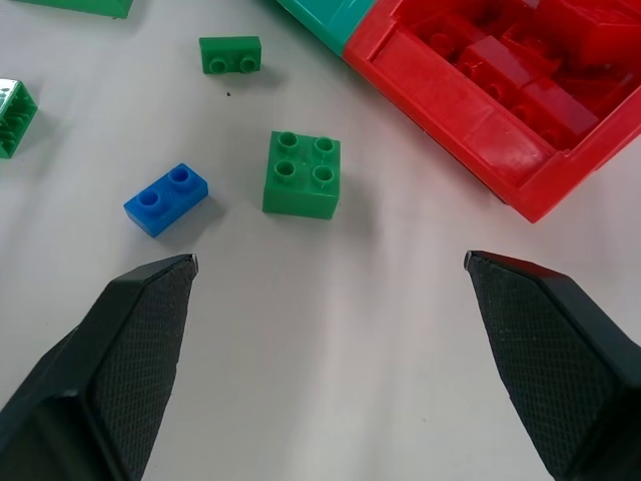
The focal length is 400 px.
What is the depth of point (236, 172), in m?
0.191
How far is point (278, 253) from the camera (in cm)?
17.2
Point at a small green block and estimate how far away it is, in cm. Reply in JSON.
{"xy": [225, 54], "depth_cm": 20.9}
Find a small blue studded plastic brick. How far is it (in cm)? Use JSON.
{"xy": [174, 194], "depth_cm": 16.8}
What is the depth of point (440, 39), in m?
0.203
